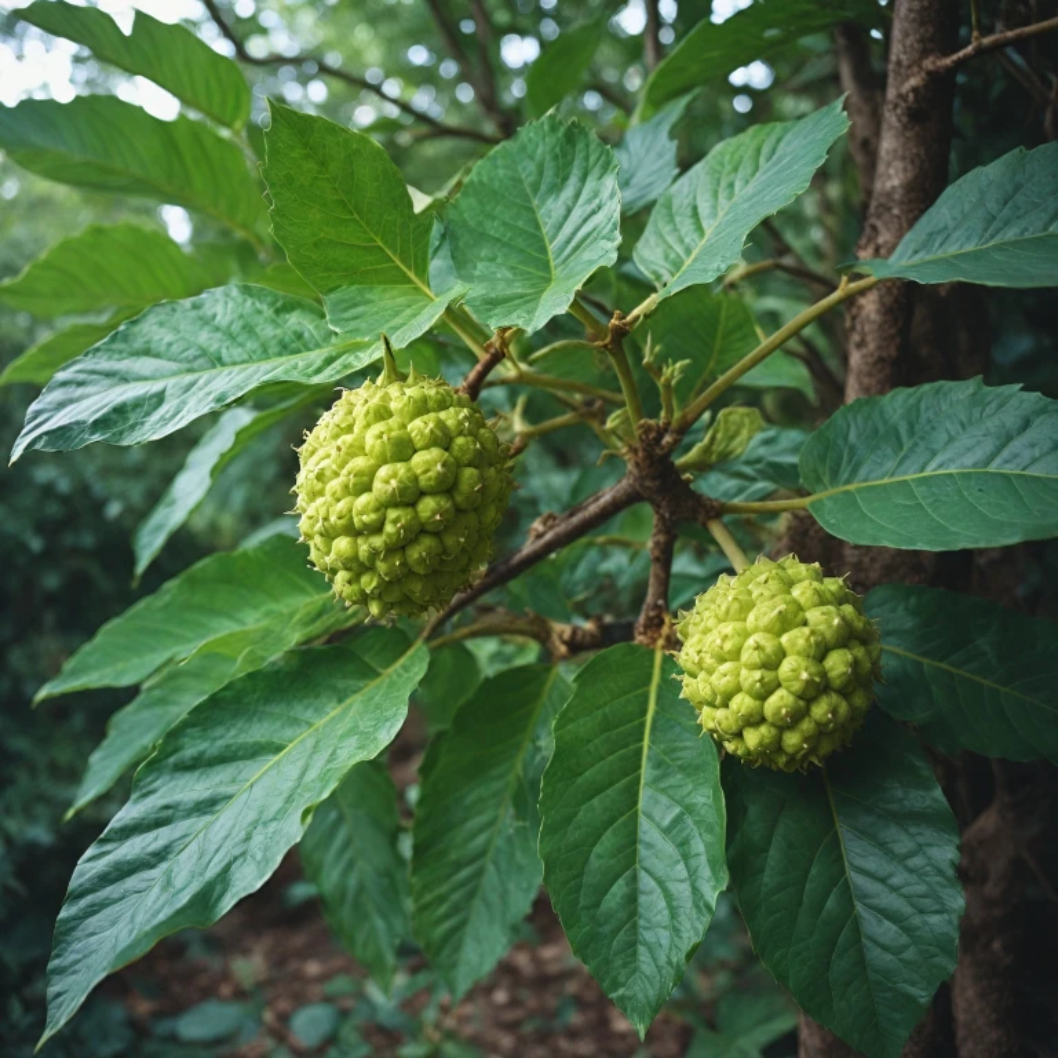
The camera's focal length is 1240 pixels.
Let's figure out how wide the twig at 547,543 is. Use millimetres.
roughly 8 millimeters
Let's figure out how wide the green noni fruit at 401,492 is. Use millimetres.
roughly 76 millimeters
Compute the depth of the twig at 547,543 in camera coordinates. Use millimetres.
roughly 465 millimeters
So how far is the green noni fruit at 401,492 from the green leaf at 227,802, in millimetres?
roughly 119 millimeters
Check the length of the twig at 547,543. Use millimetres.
roughly 94 millimeters
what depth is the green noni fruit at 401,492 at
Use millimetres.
roughly 380 millimeters
